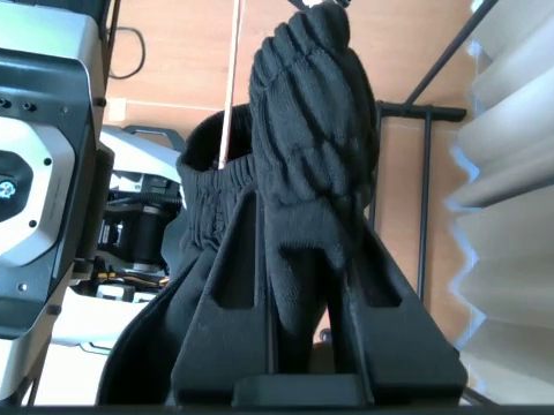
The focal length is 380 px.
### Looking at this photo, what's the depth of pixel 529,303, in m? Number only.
0.879

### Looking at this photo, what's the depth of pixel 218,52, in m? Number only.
1.308

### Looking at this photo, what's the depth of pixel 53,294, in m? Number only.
0.383

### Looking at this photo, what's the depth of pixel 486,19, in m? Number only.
1.242

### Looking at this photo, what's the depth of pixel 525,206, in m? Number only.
0.881

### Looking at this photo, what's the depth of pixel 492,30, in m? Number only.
1.221

